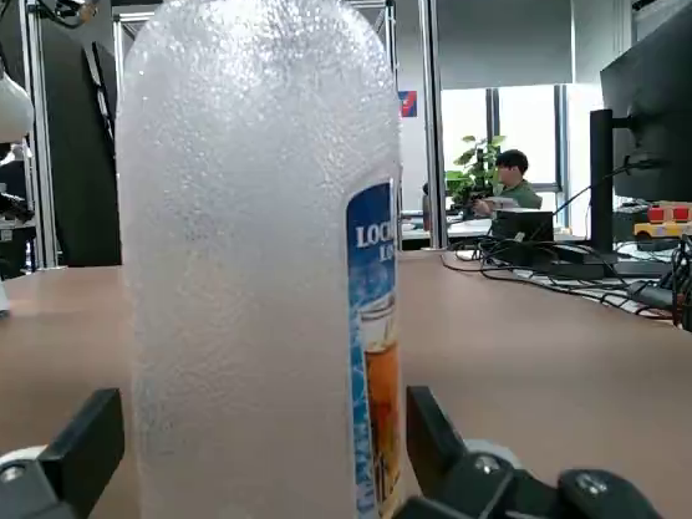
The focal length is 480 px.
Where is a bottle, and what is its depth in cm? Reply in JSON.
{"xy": [259, 121], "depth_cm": 11.9}
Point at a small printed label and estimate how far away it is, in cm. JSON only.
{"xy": [370, 219], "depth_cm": 13.0}
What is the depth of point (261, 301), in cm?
12.1
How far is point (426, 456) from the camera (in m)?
0.117
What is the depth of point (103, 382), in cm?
46.7
